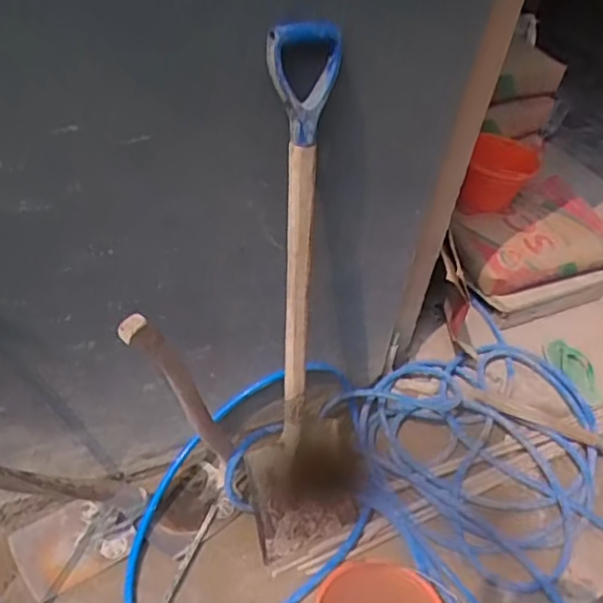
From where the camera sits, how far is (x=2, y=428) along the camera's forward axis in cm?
121.4

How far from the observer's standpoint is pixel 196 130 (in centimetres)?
122.3

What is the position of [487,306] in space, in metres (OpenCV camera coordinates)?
(0.588, 0.017, 2.026)

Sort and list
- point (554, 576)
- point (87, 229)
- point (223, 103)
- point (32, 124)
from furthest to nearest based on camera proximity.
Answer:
point (554, 576) → point (223, 103) → point (87, 229) → point (32, 124)

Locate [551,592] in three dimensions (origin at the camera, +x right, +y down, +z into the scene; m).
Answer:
(0.569, 0.660, 1.452)

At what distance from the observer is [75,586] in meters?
1.314

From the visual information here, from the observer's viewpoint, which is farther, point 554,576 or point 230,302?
point 554,576

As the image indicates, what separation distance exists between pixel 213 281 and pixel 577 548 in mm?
1094

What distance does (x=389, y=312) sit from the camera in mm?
1663

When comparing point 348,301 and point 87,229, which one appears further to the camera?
point 348,301

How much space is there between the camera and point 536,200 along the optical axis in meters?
2.192

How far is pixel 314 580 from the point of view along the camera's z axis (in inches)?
54.34

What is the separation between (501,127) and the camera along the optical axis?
2.248 m

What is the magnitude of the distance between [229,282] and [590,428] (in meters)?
1.191

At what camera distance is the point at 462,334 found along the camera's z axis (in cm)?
187.9

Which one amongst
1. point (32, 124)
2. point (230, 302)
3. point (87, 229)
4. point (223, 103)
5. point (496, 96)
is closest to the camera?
point (32, 124)

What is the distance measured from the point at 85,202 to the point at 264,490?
74.6 cm

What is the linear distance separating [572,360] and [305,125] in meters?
1.388

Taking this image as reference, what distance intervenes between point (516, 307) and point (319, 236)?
3.376 ft

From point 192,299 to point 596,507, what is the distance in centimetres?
117.4

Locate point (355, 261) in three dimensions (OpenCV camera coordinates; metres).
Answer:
(0.119, -0.087, 1.407)

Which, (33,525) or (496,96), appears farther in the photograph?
(496,96)

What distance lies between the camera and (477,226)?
2053 millimetres
